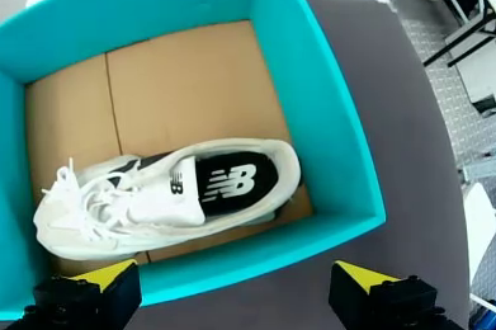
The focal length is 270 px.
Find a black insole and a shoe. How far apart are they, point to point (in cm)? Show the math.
Black insole: at (234, 180), depth ≈ 27.2 cm
Shoe: at (126, 206), depth ≈ 21.2 cm
Gap in the image plane ≈ 9.3 cm
Depth gap = 27.2 - 21.2 = 6.0 cm
Distance = √(gap in the image plane² + depth gap²) = √(9.3² + 6.0²) = 11.1 cm
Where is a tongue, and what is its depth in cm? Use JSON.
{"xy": [165, 199], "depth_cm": 20.3}
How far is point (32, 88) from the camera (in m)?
0.296
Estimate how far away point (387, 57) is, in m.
0.380
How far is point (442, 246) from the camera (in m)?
0.347
